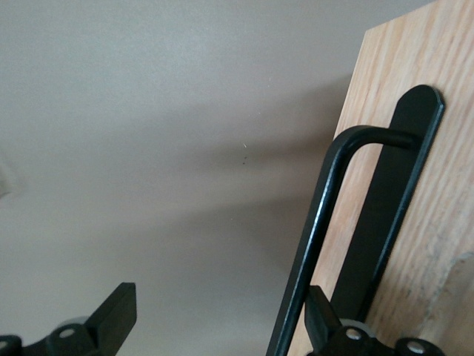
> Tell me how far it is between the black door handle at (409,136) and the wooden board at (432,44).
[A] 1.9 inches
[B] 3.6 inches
A
